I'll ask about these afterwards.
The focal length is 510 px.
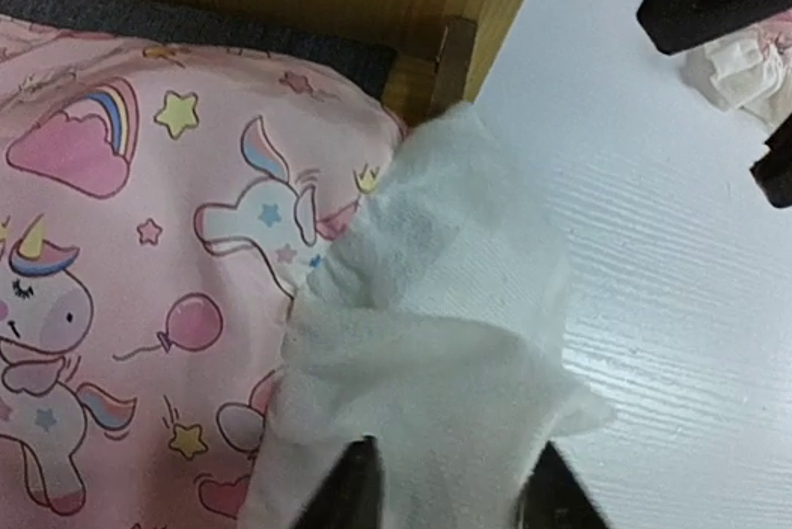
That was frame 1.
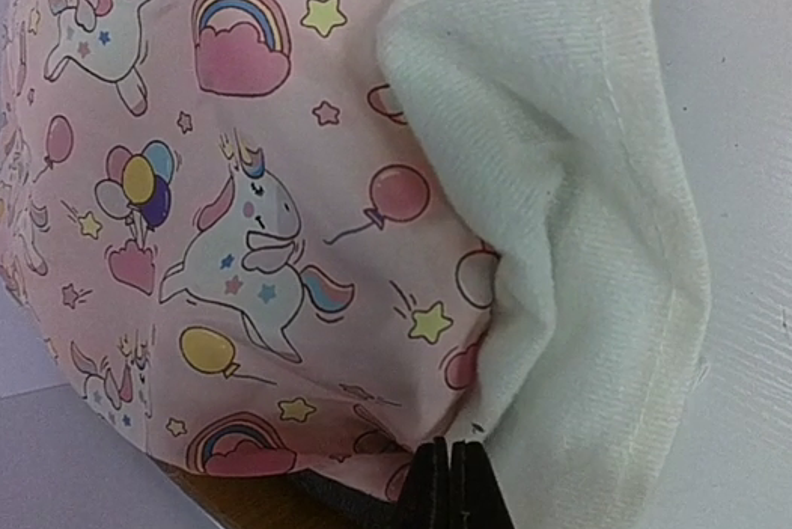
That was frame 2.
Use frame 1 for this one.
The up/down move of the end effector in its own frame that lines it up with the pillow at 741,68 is 4.2 centimetres up.
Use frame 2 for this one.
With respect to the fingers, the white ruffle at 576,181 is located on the right.
